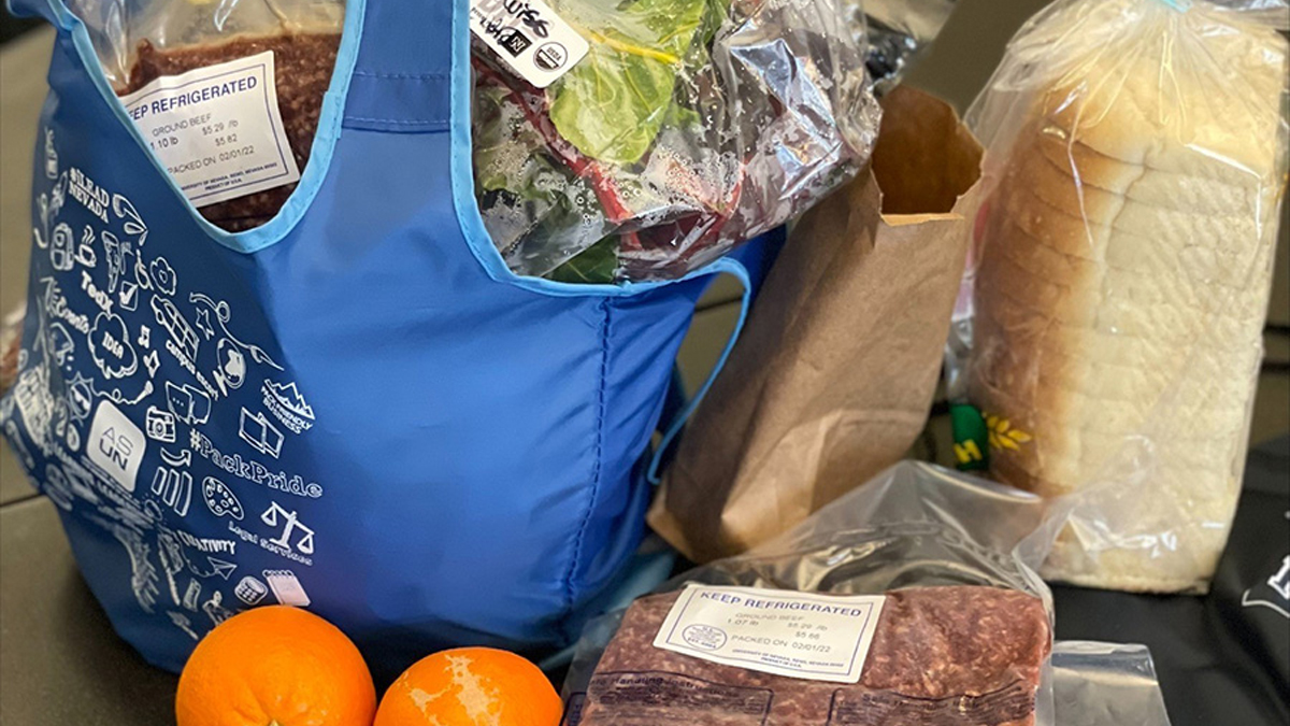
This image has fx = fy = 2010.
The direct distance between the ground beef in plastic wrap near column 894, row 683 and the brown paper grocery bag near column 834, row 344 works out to 15.8 cm.
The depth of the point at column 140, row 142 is 78.9 cm.
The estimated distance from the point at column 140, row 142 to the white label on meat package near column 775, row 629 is 32.3 cm.
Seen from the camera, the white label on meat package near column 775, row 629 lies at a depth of 83.5 cm.
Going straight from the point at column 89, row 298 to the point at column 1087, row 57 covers 45.0 cm.
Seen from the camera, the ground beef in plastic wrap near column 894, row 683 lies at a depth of 80.5 cm.
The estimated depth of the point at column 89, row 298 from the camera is 85.9 cm.
